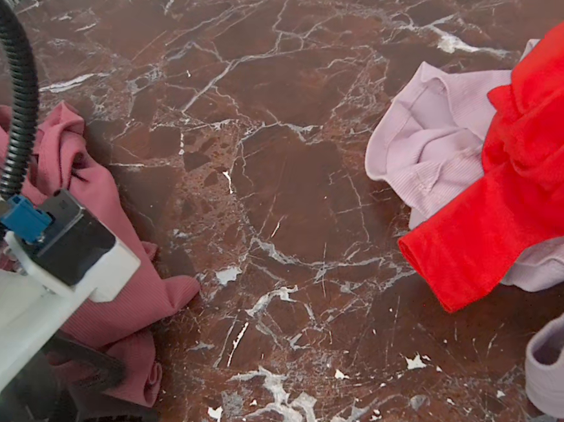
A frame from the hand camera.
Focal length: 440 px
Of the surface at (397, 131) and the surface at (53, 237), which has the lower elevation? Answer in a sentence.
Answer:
The surface at (397, 131) is lower.
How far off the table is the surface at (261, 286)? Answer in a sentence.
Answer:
Its height is 0.0 cm.
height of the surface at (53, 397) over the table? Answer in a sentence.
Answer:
Its height is 10.7 cm.
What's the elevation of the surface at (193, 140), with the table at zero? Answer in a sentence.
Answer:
Its height is 0.0 cm.
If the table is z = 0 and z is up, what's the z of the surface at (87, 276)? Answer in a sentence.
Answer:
It's 13.6 cm up.
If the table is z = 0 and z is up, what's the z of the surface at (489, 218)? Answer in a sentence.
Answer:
Its height is 5.4 cm.
